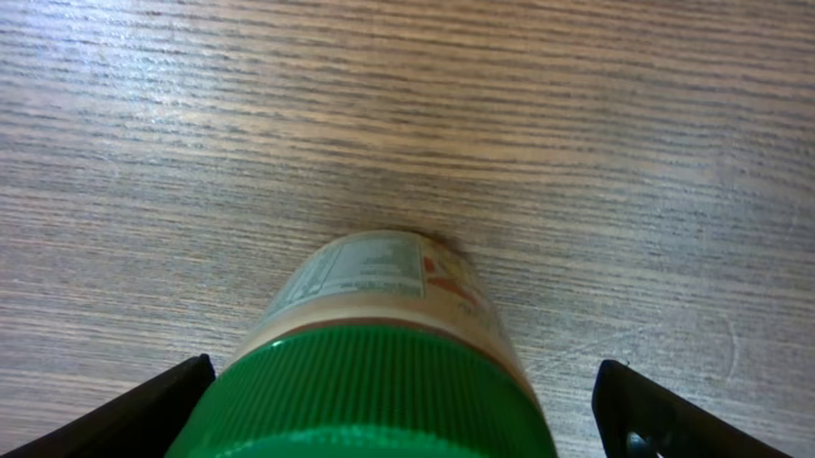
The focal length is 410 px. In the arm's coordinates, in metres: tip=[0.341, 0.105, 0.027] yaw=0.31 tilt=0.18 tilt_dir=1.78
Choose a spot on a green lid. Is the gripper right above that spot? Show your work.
Green lid: pixel (352, 389)
Spot straight below the gripper: (401, 307)
Offset right in the picture: about -0.007 m
Offset up in the picture: about 0.024 m (measured in the arm's xy plane; from this camera angle, the point appears below the landing spot)
Picture right, in the arm's axes = (cos(yaw), sin(yaw)) = (cos(0.31), sin(0.31)) = (0.952, 0.305)
Picture up, in the arm's axes = (-sin(yaw), cos(yaw)) = (-0.305, 0.952)
Move = offset right * picture right + offset up * picture up = -0.007 * (0.952, 0.305) + 0.024 * (-0.305, 0.952) = (-0.014, 0.021) m
Goal = tip + move = (0.341, 0.105) + (-0.014, 0.021) = (0.327, 0.126) m
Distance to move = sqrt((-0.014)^2 + 0.021^2) = 0.025 m
Lined up (within 0.02 m)? 0.025 >= 0.02, so no
